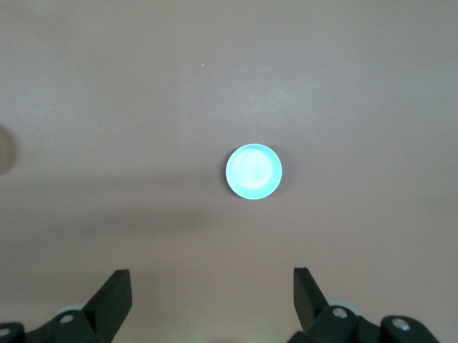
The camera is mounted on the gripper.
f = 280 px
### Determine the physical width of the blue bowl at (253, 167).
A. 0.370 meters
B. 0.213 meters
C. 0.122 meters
C

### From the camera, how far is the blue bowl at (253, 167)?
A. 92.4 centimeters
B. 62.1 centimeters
B

